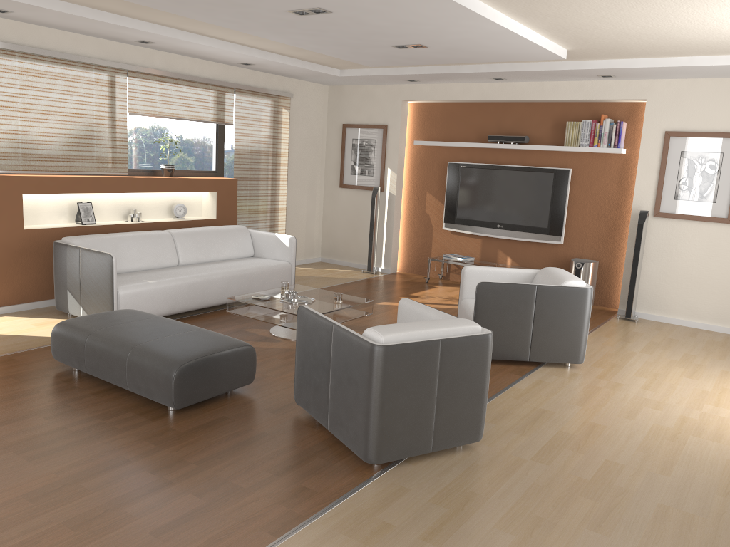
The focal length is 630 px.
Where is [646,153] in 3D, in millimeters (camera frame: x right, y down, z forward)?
(2963, -1265, 6660)

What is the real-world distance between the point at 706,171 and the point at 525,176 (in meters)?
1.95

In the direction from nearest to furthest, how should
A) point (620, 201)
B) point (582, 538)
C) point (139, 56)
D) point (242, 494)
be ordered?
point (582, 538), point (242, 494), point (139, 56), point (620, 201)

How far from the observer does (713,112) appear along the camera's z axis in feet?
20.6

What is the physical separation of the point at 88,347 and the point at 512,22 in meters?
3.70

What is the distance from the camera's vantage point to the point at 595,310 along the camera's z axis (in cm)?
714

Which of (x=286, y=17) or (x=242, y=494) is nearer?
(x=242, y=494)

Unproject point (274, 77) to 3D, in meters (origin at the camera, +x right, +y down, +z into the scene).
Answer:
(-1.15, -2.48, 8.01)

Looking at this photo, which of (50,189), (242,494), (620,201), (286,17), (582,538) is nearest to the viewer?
(582,538)

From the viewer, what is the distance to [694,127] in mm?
6378

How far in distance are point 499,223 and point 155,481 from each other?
580 centimetres

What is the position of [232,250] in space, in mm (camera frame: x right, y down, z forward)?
(-1444, -252, 6865)

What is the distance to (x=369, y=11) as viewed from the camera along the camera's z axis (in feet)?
14.1

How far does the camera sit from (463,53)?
5.70 m

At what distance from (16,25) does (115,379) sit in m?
3.48

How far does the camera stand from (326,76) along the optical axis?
7.90 metres

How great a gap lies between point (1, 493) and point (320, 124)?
692 cm

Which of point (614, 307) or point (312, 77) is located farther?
point (312, 77)

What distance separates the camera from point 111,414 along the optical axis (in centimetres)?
363

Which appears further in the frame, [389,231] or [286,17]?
[389,231]

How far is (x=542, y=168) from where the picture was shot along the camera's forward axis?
7.46 meters

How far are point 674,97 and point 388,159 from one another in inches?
138

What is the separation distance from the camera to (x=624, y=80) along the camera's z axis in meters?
6.70
